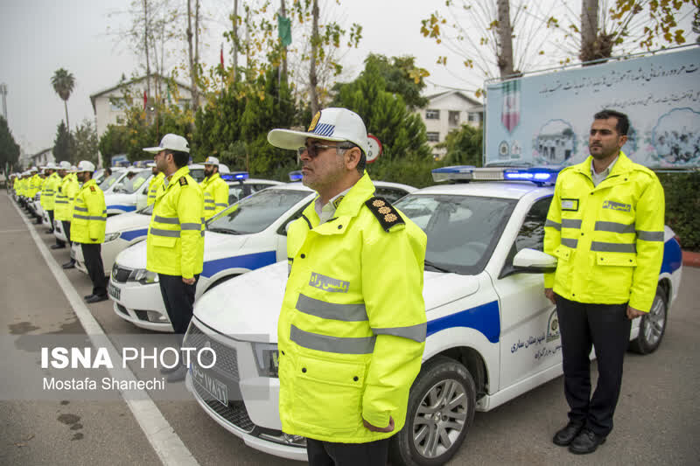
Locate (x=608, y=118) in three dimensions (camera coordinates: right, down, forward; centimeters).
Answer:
(156, -69, 296)

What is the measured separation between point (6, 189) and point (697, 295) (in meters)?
68.9

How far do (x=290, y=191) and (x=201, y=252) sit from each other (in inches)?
81.3

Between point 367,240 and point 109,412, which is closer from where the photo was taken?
point 367,240

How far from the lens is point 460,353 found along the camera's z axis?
2.95m

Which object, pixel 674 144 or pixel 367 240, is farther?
pixel 674 144

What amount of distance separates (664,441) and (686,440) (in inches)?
5.8

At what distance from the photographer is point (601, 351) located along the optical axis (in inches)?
117

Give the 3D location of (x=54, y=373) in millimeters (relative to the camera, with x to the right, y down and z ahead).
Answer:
(-2611, 1246, 4344)

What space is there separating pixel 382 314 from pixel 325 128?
703mm

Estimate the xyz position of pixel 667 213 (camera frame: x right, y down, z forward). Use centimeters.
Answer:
(569, -35, 882)

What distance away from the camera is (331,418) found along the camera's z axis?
66.7 inches

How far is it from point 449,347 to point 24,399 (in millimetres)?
3395

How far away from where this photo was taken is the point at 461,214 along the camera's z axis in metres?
3.68

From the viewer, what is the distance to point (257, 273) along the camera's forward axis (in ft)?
12.3

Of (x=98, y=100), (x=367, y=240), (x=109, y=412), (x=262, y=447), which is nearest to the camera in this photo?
(x=367, y=240)

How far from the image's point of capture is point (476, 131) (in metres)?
18.0

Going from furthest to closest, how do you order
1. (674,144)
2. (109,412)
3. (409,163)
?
(409,163), (674,144), (109,412)

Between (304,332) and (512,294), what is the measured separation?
1813 millimetres

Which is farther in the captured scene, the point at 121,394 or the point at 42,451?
the point at 121,394

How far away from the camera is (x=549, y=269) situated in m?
3.13

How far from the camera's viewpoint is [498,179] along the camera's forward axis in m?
3.97

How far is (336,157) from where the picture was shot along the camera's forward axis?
71.7 inches
